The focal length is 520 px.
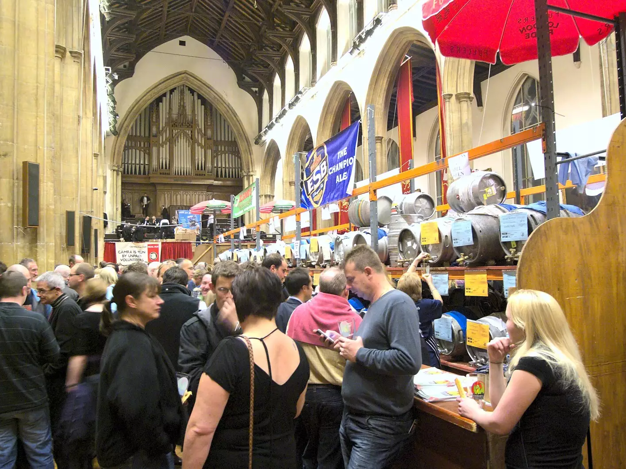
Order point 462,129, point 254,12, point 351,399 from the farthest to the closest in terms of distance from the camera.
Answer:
1. point 254,12
2. point 462,129
3. point 351,399

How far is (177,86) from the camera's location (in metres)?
25.0

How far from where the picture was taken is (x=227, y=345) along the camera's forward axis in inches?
64.2

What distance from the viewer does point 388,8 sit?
43.8 ft

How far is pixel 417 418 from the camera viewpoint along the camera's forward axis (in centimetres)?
281

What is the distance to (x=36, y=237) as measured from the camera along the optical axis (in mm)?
6124

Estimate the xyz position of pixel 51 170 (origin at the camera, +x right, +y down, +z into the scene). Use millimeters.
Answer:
(-3487, -857, 6819)

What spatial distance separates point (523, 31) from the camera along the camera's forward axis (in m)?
3.77

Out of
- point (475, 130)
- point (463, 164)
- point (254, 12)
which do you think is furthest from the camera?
point (254, 12)

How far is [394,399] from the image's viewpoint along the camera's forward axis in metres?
2.30

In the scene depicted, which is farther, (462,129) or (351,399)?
(462,129)

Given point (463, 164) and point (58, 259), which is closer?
point (463, 164)

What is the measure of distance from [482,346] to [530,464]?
1.15m

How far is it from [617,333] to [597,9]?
2.14m

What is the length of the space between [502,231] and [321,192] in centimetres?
308

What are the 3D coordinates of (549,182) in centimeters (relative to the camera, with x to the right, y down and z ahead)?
(115, -25, 256)

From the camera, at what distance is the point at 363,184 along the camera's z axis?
15279 millimetres

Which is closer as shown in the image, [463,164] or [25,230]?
[463,164]

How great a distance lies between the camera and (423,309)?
137 inches

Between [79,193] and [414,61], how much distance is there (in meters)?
10.2

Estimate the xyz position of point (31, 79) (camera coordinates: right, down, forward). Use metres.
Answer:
(-3.37, -1.86, 6.09)

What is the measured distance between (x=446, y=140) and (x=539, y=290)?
10.5 metres

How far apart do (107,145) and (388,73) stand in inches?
590
